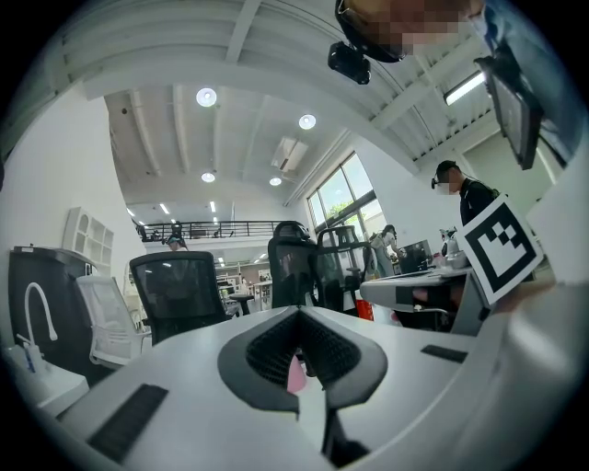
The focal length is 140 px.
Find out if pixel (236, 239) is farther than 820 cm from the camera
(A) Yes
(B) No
B
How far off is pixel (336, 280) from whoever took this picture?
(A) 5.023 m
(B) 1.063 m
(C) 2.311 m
B
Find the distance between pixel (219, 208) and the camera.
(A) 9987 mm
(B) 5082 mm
B
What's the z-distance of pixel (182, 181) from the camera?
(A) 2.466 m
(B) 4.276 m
B
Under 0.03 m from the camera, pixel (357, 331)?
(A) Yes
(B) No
B
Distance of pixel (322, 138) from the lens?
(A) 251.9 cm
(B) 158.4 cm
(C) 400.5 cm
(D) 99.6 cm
C
